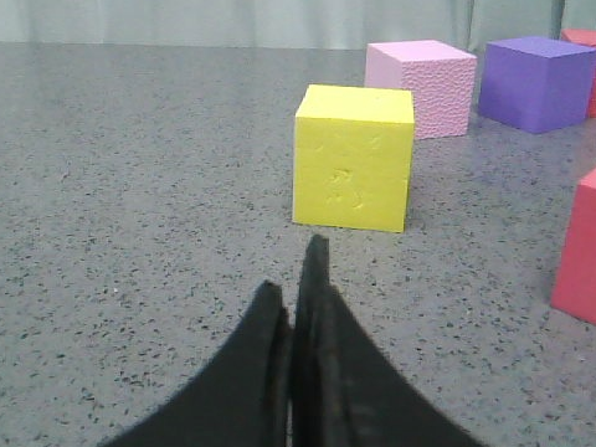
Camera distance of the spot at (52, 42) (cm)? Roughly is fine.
about 73 cm

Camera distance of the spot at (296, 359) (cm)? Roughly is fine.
about 11 cm

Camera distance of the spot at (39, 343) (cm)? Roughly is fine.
about 24 cm

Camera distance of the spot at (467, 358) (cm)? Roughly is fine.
about 24 cm

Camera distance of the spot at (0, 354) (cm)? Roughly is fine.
about 24 cm

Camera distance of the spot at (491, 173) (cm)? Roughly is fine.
about 40 cm

